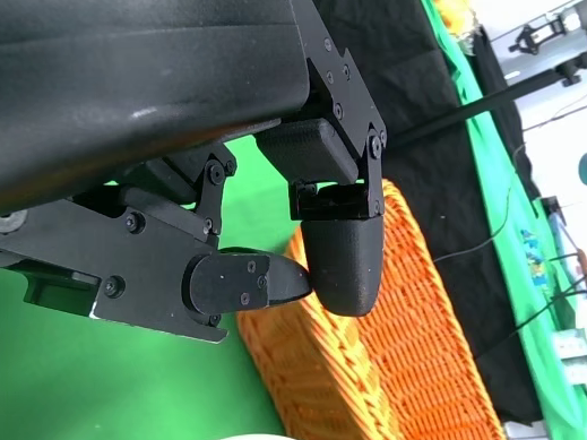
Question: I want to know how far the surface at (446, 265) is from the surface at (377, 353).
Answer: 51.4 centimeters

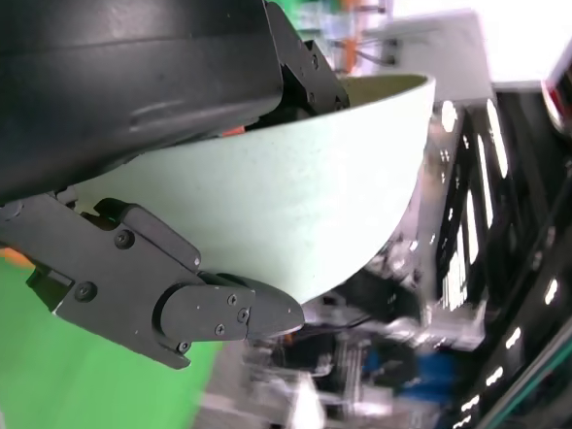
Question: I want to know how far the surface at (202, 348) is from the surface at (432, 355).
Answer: 518.2 centimeters

